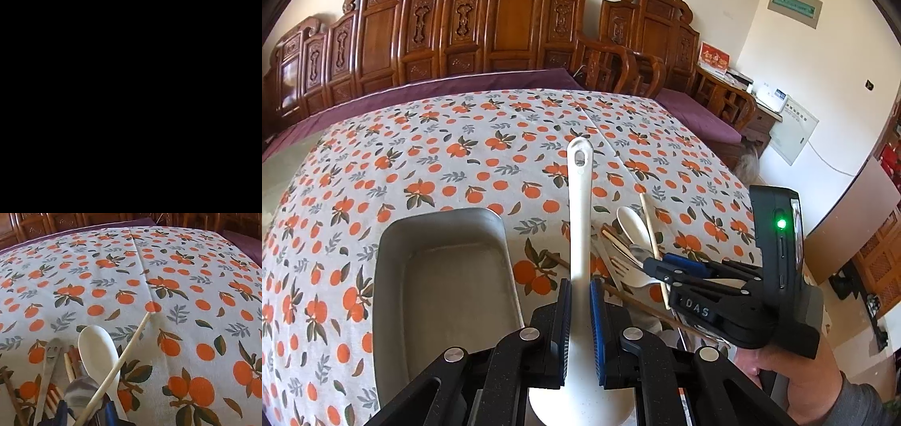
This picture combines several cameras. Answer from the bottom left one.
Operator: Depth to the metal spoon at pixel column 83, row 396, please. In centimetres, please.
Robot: ~12.5 cm
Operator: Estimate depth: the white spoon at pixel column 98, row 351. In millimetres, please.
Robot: ~157 mm
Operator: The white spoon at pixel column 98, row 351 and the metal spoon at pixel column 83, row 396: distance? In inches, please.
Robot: ~1.7 in
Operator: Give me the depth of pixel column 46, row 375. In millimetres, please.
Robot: ~155 mm
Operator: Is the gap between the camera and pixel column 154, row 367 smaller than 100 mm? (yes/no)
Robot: no
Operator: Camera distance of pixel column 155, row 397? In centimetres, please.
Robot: ~14.0 cm
